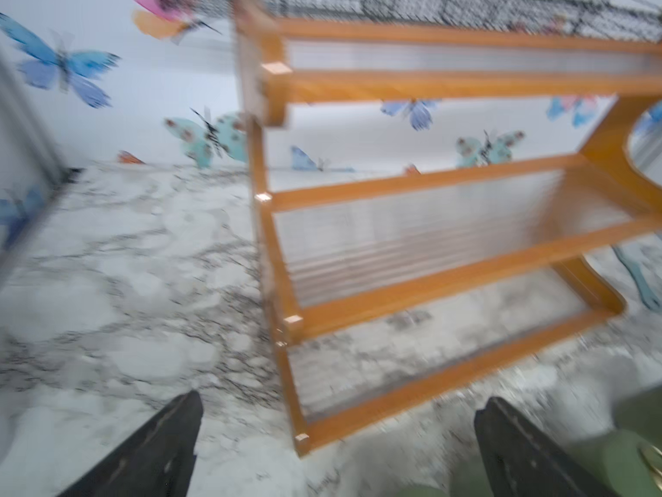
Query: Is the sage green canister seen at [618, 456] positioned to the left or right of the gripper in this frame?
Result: Right.
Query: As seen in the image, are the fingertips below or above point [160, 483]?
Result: Above.
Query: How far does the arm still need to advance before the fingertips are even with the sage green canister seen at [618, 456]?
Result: Approximately 7.8 centimetres.
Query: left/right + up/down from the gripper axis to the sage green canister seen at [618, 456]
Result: Right by 23.7 centimetres and down by 17.2 centimetres.
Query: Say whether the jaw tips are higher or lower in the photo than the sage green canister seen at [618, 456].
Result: Higher.
